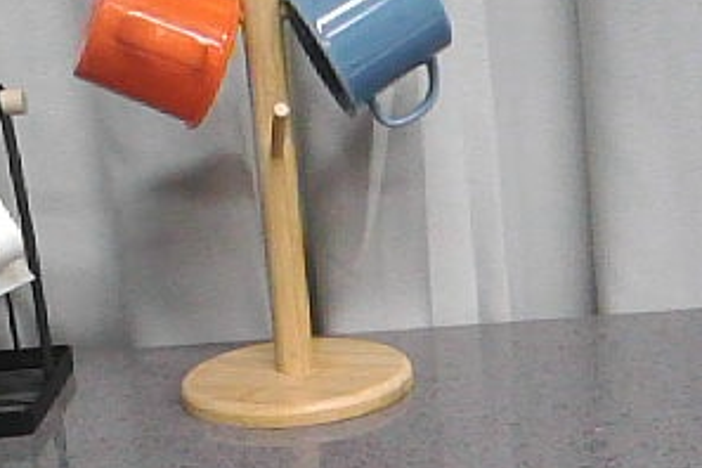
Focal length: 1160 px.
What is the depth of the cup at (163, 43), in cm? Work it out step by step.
True span ≈ 7.2 cm
Edge pixels: (90, 18), (226, 65)
Apparent span = √((226 - 90)² + (65 - 18)²) = 144 px
Depth = focal length × true span / apparent span = 1160 × 7.2 / 144 = 58.0 cm
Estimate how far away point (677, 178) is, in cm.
73.2
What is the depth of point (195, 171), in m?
0.76
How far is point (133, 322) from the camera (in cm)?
80.0
